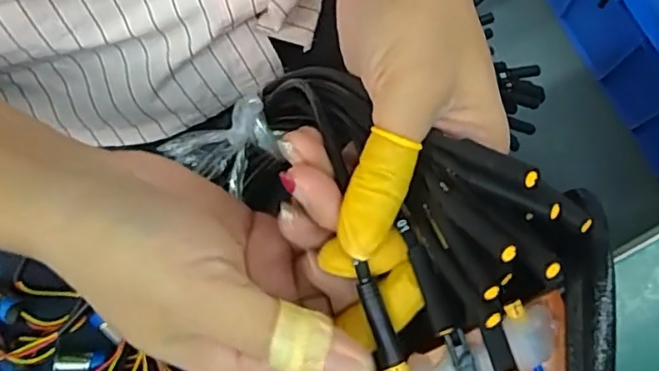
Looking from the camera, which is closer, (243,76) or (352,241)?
(352,241)

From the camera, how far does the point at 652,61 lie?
77.2cm

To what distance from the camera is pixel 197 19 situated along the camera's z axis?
1.037ft

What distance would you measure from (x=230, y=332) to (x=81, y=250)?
6.0 cm

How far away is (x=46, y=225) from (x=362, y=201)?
112 mm

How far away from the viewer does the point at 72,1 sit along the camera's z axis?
0.966 feet

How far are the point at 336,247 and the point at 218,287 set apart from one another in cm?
4.6

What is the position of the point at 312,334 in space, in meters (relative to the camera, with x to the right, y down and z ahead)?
(-0.005, 0.051, 0.218)

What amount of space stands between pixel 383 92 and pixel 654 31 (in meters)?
0.68

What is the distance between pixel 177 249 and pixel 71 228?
0.129ft

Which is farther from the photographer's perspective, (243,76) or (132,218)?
(243,76)

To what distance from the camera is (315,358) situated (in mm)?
217

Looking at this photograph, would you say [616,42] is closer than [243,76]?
No

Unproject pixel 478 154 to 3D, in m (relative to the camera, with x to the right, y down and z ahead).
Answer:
(0.053, -0.011, 0.212)

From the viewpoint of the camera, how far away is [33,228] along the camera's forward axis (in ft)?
0.76

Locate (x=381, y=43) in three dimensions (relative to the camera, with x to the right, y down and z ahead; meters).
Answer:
(0.019, -0.052, 0.224)

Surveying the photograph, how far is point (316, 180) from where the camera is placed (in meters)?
0.23

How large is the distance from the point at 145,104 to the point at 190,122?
0.03m

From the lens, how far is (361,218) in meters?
0.23

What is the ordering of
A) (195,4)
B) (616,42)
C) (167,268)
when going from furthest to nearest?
(616,42), (195,4), (167,268)

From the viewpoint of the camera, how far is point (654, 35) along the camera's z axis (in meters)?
0.75

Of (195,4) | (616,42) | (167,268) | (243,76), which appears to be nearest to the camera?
(167,268)

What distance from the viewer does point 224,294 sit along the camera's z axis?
0.22 metres
